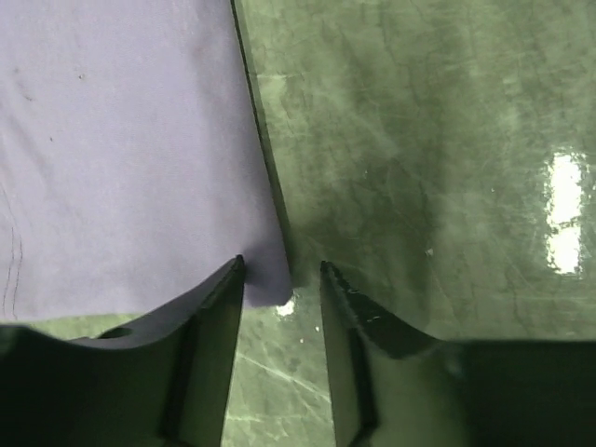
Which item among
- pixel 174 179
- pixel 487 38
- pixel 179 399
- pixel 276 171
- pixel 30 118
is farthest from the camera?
pixel 30 118

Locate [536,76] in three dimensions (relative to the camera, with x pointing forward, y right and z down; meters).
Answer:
(0.111, 0.074, -0.046)

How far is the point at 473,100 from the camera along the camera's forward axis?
119mm

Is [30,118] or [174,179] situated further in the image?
[30,118]

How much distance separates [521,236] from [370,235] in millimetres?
52

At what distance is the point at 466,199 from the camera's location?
0.126 meters

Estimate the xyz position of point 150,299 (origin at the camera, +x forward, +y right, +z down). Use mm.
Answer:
(199, -80, 40)

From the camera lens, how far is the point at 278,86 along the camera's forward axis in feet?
0.477

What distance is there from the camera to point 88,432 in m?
0.046

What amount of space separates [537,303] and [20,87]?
0.277 metres

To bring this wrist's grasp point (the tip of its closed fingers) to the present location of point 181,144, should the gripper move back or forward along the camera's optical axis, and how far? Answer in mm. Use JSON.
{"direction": "forward", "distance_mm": 21}

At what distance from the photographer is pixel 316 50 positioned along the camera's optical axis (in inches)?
5.38

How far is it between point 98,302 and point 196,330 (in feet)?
0.556

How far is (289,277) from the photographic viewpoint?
0.161 m

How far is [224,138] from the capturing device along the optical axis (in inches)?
6.30

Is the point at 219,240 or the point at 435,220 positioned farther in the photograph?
the point at 219,240

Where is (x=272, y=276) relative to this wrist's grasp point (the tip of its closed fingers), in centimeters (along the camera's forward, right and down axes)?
(1.5, -0.5, 0.5)

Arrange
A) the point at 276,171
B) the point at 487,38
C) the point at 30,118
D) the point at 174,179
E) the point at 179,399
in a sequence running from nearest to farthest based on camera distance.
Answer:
the point at 179,399, the point at 487,38, the point at 276,171, the point at 174,179, the point at 30,118

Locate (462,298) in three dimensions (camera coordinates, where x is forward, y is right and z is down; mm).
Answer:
(133, 61, 27)

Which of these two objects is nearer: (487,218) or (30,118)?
(487,218)

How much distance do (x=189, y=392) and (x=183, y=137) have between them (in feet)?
0.404

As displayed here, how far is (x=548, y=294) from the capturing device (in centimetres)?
12.2

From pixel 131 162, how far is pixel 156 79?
0.044 m

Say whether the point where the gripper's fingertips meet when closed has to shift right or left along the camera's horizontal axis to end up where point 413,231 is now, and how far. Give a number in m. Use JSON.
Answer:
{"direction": "right", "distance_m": 0.049}

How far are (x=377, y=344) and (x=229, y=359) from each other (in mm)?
65

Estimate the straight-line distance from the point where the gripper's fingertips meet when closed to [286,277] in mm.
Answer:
13

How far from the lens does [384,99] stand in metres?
0.130
